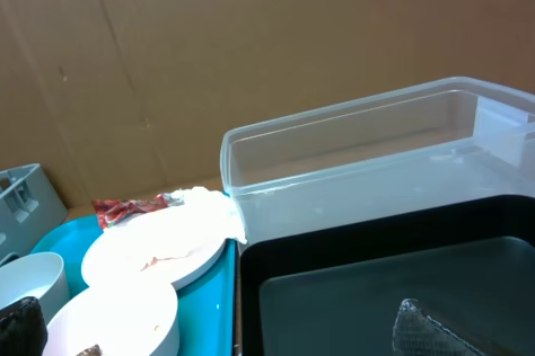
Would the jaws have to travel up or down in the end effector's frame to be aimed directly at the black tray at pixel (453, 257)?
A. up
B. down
B.
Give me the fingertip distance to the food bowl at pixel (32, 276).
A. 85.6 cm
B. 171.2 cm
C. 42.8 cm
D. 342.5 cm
C.
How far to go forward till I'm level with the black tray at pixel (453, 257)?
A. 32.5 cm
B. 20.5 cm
B.
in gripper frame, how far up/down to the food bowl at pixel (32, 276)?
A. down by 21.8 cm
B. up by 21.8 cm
A.
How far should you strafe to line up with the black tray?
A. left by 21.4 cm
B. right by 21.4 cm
B.
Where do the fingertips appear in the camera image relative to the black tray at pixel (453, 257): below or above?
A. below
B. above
A.
